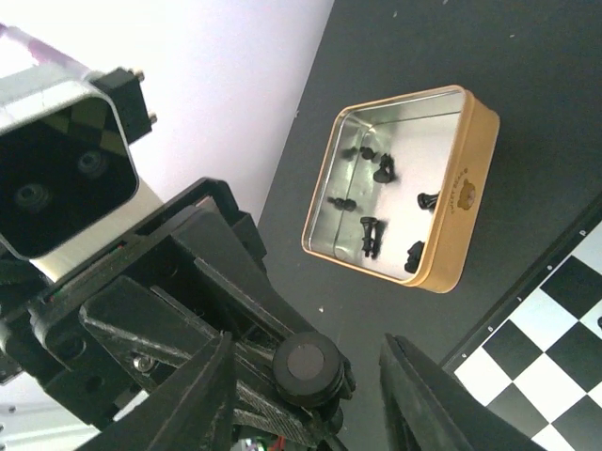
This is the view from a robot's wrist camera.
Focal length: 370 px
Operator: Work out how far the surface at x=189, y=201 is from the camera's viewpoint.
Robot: Roughly 6 in.
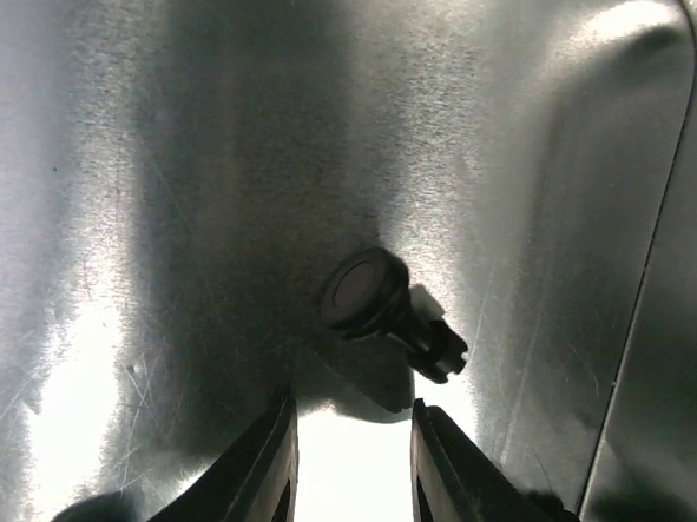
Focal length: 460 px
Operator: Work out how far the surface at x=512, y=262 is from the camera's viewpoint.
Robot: Roughly 4 in.
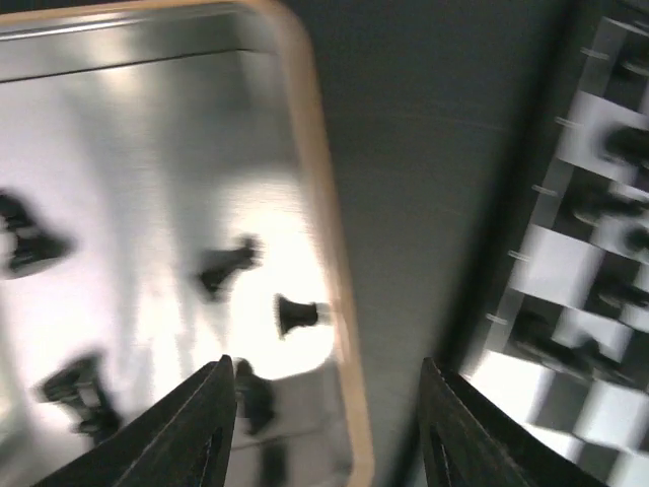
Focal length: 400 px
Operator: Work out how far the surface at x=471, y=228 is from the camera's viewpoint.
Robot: Roughly 8 in.
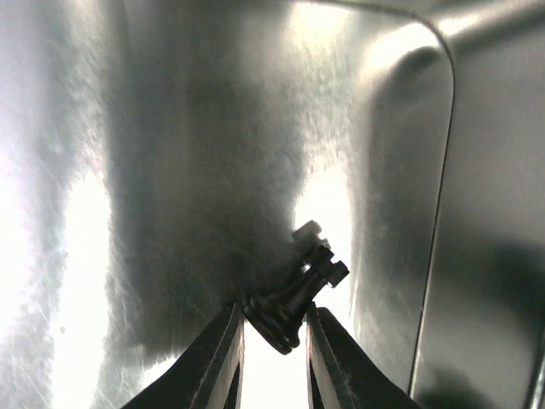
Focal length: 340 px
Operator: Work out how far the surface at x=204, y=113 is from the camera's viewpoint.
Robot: Roughly 3 in.
